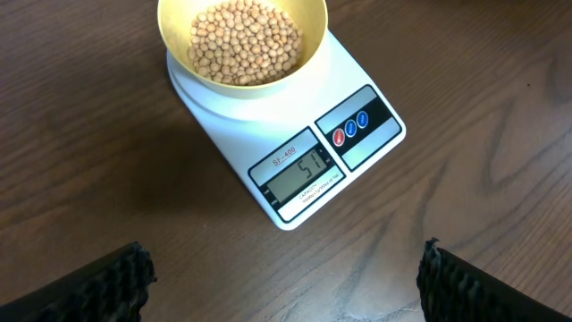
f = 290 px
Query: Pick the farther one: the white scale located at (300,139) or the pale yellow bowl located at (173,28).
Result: The white scale
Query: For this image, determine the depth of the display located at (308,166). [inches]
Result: 10 in
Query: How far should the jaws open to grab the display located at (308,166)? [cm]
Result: 2 cm
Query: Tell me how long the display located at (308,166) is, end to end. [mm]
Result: 52 mm
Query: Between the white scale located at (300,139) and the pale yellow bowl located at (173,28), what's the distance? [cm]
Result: 13 cm
